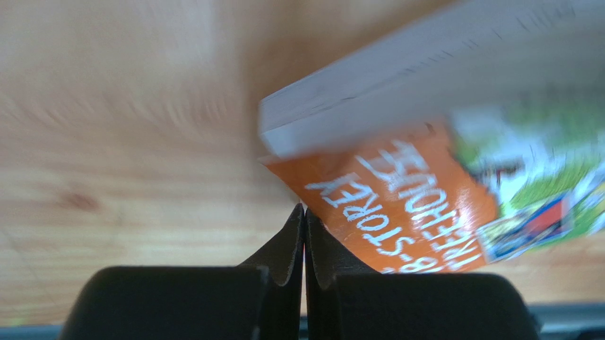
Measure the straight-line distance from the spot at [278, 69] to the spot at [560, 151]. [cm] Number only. 11.2
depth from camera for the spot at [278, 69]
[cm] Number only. 11.5
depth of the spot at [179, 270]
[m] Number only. 0.034
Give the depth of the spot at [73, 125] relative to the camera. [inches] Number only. 4.8
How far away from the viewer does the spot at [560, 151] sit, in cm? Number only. 11.6
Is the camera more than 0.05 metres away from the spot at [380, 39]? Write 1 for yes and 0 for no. 1
